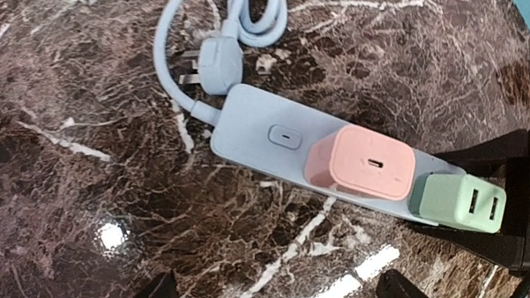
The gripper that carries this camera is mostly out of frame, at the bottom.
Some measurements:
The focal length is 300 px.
Along where the gripper points, the separation between its tips and the pink plug at 362,166 is 4.5 centimeters.
Looking down the gripper's axis, the fingertips are behind the strip at 265,129 by 8.5 centimeters.
The green plug at 457,204 is at a depth of 12.7 centimeters.
